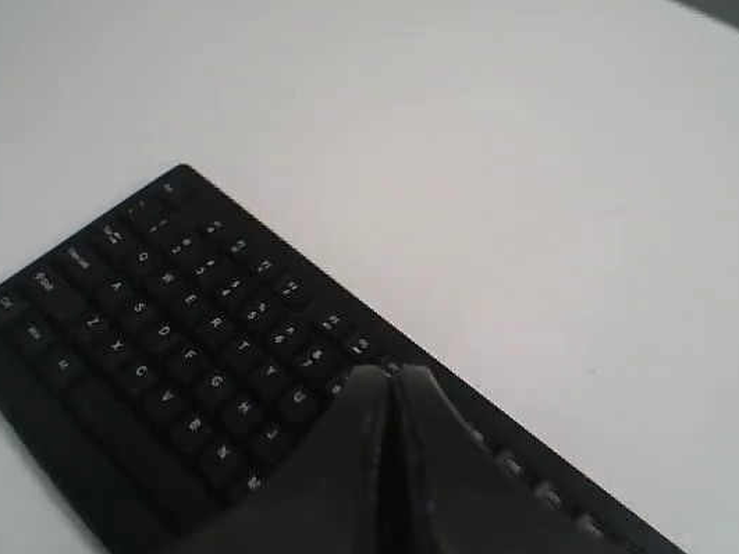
Please estimate how far point (84, 362) lies from the keyboard near (146, 345).
Answer: 3 cm
What's nearer the camera in this picture, the keyboard near (146, 345) or point (401, 95)?
Answer: the keyboard near (146, 345)
What's the 3D distance point (654, 301) to point (46, 98)?
Answer: 38 cm
Estimate the distance from the camera to point (93, 550).
Answer: 29 cm
is point (139, 233) closer than 61 cm to the camera
Yes or no?
Answer: yes
In this picture, how far from the camera is point (309, 106)?
Answer: 44 cm
Can you tell how far point (84, 362) is from the camera?
Answer: 31 cm
Does point (46, 98) fall at a range of less than 100 cm from the camera? Yes or no?
Answer: yes
